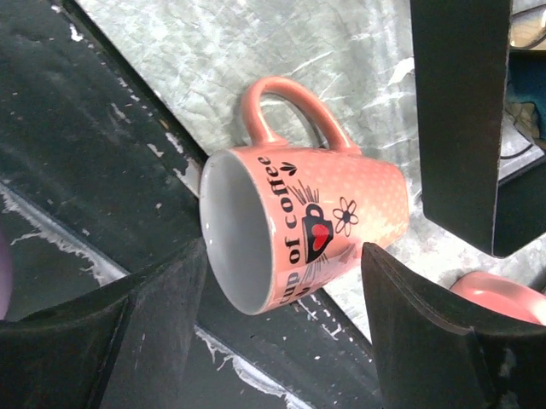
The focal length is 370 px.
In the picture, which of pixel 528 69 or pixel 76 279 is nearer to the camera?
pixel 528 69

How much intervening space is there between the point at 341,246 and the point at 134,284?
0.08 m

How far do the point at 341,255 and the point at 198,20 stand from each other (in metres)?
0.11

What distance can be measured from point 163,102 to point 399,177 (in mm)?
115

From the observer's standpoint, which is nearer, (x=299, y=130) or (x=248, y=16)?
(x=248, y=16)

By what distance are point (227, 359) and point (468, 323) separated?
18.9cm

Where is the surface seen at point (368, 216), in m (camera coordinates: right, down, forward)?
(0.040, 0.005, 0.155)

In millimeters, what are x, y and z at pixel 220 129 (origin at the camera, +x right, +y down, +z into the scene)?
(-25, -35, 177)

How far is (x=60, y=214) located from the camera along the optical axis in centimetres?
16.1

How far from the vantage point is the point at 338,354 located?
0.926 feet

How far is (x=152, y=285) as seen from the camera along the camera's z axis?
0.10 m

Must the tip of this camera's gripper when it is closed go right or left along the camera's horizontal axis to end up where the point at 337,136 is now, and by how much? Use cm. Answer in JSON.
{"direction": "right", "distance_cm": 2.9}

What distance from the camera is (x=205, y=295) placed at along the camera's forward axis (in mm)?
208

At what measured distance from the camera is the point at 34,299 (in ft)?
0.55

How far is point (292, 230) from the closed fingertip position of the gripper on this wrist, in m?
0.02

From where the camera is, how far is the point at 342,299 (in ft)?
0.85

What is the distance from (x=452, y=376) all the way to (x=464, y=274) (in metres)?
0.29

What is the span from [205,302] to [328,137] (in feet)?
0.37

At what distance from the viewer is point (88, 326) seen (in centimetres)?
6.9

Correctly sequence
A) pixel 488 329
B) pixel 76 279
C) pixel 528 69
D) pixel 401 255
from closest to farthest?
pixel 488 329 < pixel 528 69 < pixel 76 279 < pixel 401 255

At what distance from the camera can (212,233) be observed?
7.06 inches

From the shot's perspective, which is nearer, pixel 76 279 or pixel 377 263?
pixel 377 263

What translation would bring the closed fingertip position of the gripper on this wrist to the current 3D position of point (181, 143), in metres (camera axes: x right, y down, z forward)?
(-0.045, -0.046, 0.022)

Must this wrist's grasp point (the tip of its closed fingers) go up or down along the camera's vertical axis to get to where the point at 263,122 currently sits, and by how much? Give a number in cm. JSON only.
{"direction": "up", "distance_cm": 5.4}

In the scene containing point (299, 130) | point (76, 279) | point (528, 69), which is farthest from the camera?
point (299, 130)

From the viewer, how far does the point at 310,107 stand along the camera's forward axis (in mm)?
182

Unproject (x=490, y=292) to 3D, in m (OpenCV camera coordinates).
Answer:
(0.167, 0.068, 0.273)
